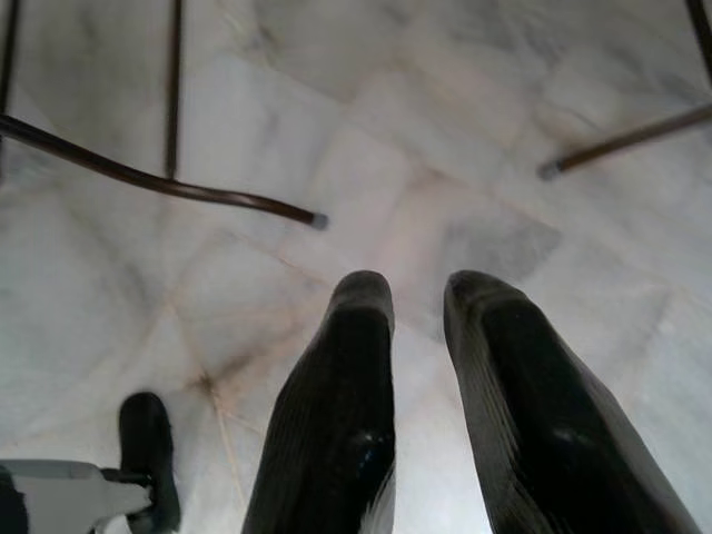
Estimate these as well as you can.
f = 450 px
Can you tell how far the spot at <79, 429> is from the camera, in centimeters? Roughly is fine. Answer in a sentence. The camera is separated from the spot at <79, 429> by 66 cm.
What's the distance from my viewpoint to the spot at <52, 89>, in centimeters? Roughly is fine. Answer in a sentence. The spot at <52, 89> lies at roughly 86 cm from the camera.
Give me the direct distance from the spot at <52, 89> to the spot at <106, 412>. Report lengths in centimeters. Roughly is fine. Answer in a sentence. The straight-line distance between the spot at <52, 89> and the spot at <106, 412> is 62 cm.
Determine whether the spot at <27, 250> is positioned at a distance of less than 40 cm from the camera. No.
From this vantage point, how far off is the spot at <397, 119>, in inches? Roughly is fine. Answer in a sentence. Looking through the camera, the spot at <397, 119> is about 32 in away.
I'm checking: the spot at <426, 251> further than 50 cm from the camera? Yes.
